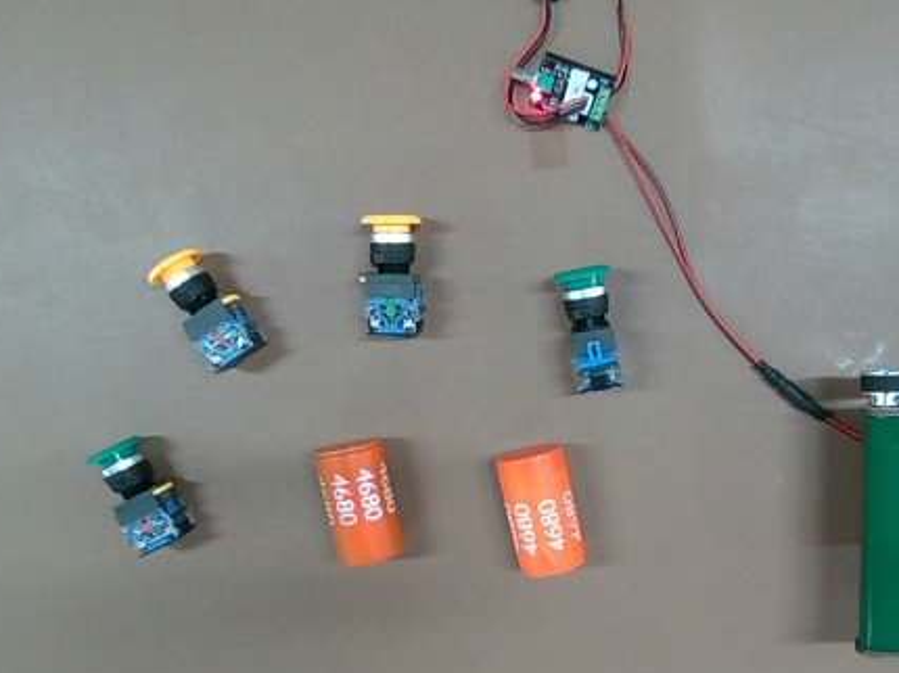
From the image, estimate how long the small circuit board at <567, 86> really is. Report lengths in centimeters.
Approximately 5.1 centimeters
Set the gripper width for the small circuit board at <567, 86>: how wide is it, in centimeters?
Approximately 3.3 centimeters
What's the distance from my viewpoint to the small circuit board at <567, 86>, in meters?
Approximately 0.515 meters
